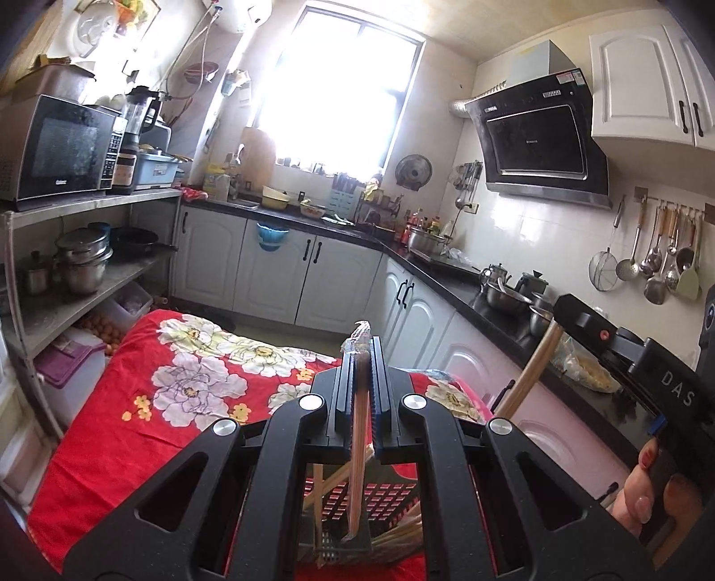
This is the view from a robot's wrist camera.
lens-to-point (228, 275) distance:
1.50 m.
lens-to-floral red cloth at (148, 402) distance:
0.30 m.
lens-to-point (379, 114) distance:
1.94 m.
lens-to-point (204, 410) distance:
0.34 m.
